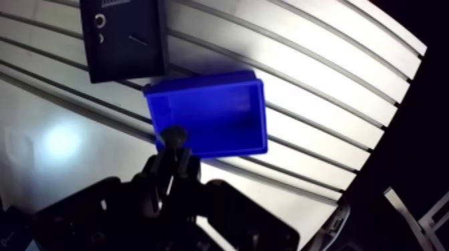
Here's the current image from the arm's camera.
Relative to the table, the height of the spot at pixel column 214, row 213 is 27.9 centimeters.
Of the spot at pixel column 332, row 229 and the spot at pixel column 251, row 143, the spot at pixel column 332, row 229 is lower.
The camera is 37.5 centimeters above the table.
